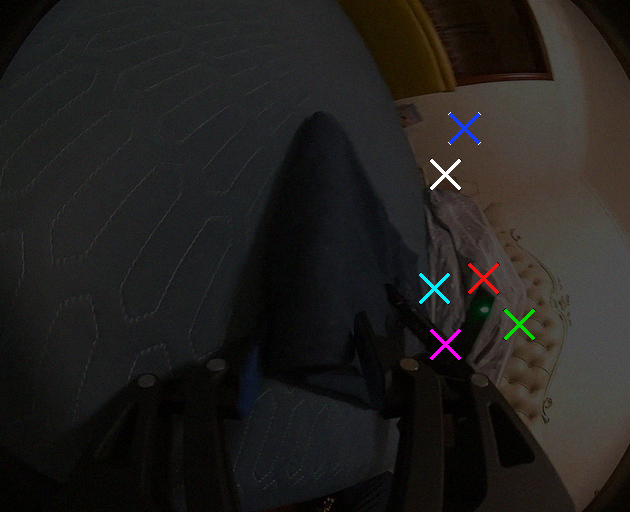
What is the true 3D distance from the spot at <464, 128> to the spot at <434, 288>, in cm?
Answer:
181.8cm
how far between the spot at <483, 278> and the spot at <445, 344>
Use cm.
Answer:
87.5cm
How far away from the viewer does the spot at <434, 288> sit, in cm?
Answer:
100.7cm
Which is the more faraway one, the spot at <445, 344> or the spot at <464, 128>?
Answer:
the spot at <464, 128>
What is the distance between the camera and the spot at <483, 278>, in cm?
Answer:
92.3cm
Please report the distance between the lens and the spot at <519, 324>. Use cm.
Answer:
103.1cm
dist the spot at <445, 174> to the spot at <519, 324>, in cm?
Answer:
174.6cm
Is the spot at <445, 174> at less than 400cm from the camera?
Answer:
yes
